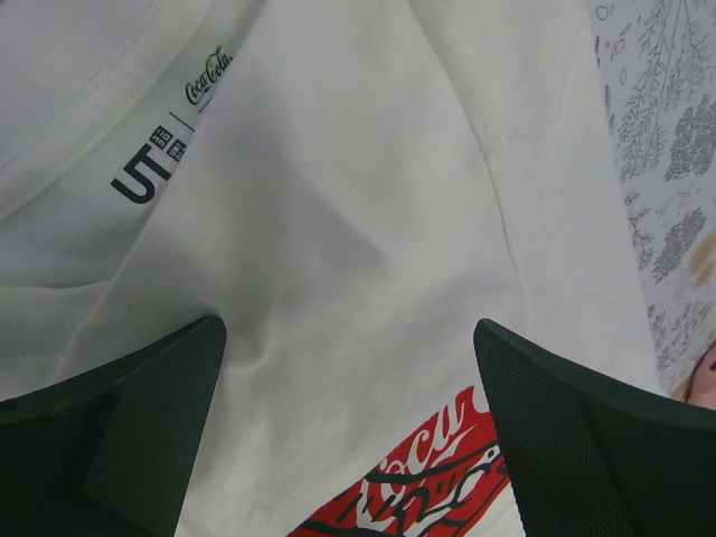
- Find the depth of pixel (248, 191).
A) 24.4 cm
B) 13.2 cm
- B)
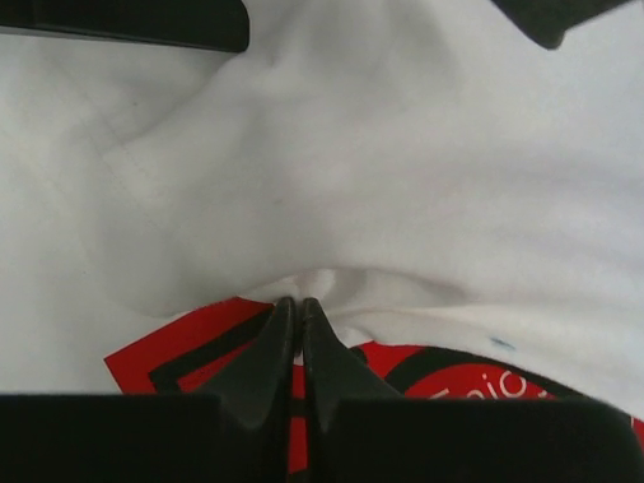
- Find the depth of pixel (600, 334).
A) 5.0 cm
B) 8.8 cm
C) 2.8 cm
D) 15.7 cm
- D)
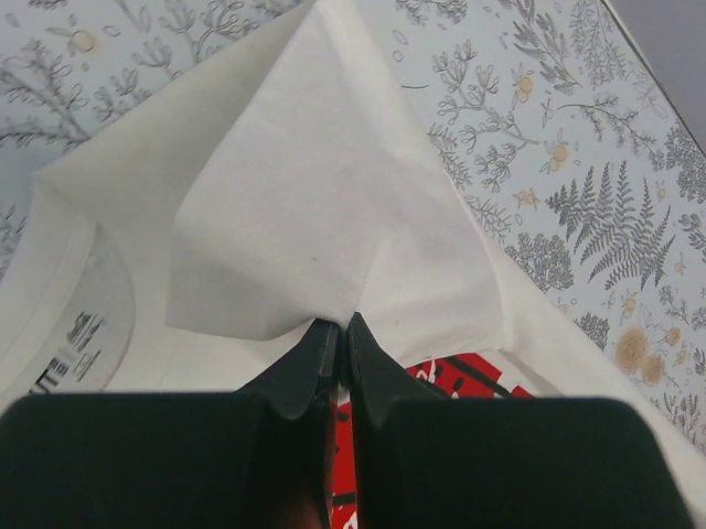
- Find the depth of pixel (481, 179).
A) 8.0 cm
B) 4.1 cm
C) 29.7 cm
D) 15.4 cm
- C)
